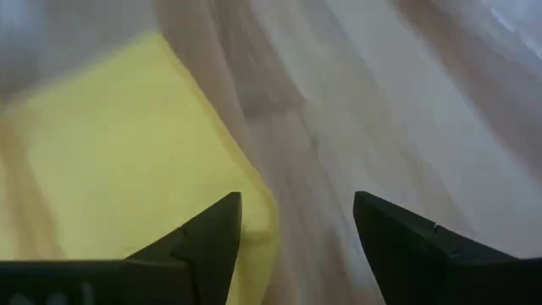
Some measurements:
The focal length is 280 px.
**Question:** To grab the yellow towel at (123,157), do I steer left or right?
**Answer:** Looks like left.

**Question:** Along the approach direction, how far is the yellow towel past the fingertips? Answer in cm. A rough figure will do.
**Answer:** Estimated 5 cm.

